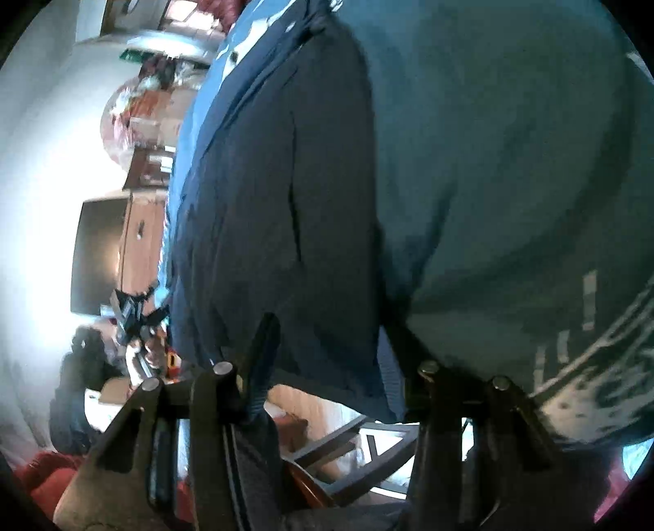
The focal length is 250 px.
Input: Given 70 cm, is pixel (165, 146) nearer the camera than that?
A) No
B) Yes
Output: A)
